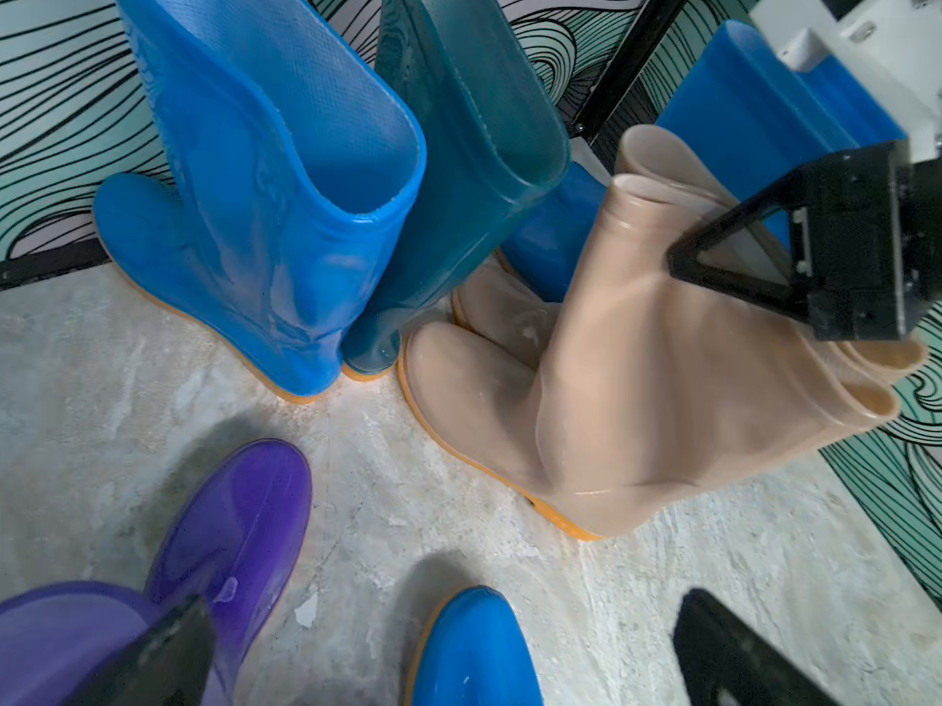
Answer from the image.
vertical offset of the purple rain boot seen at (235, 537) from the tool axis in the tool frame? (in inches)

down 6.1 inches

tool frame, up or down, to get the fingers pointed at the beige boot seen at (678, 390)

down

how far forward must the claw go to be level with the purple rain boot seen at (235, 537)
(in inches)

6.0 inches

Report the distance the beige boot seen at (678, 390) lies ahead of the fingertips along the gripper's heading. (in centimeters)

17.2 centimeters

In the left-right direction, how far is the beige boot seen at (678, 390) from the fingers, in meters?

right 0.136 meters

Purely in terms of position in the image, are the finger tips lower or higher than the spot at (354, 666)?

higher

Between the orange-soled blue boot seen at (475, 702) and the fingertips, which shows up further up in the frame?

the fingertips

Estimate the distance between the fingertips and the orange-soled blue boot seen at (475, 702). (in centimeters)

26.5 centimeters

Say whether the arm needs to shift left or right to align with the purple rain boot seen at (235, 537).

left

